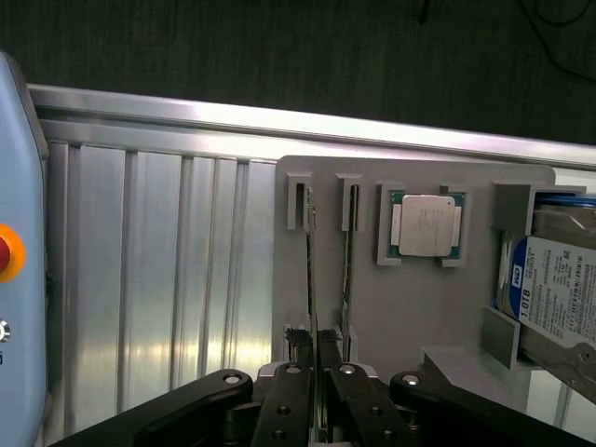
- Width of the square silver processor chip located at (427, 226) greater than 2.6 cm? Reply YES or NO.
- YES.
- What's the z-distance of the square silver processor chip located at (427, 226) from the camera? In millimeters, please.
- Roughly 255 mm.
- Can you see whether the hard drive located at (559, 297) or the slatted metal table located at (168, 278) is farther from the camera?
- The slatted metal table.
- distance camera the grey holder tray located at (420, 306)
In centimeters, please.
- Roughly 27.5 cm.
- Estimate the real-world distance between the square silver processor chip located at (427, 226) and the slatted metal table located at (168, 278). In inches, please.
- Roughly 7.5 in.
